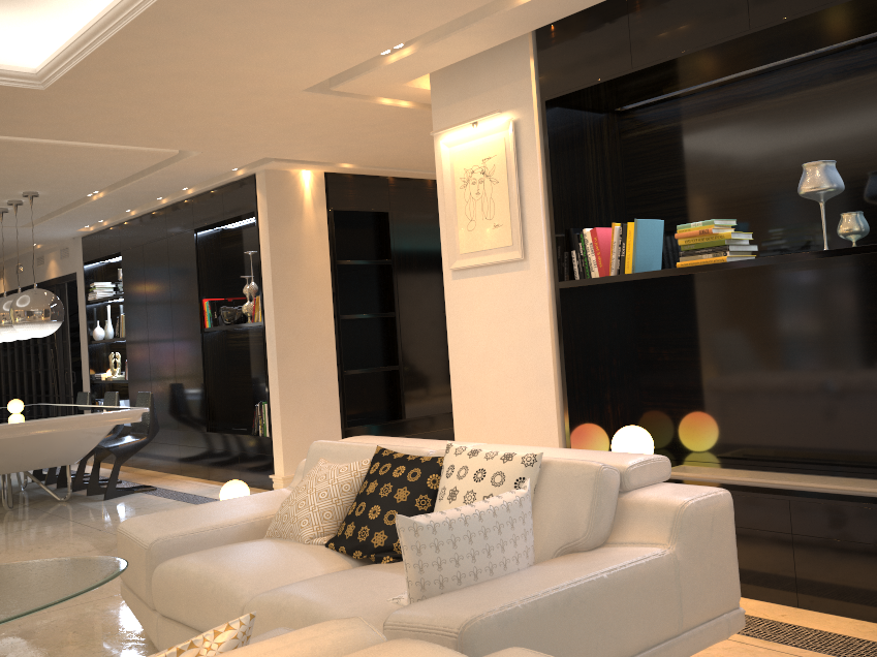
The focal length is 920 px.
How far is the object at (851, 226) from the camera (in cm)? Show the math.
Endpoints: (853, 211), (853, 247)
Physical size ≈ 14.4 cm
Size in pixels = 247 - 211 = 36 px
Distance = focal length · physical size / size in pixels = 920 · 14.4 / 36 = 368.0 cm
